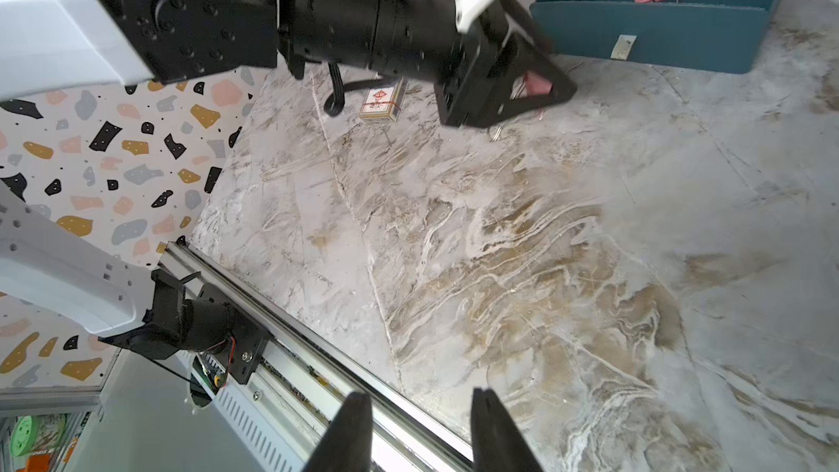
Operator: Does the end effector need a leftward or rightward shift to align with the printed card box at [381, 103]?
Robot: left
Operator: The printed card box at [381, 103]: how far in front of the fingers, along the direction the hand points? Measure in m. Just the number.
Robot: 0.435
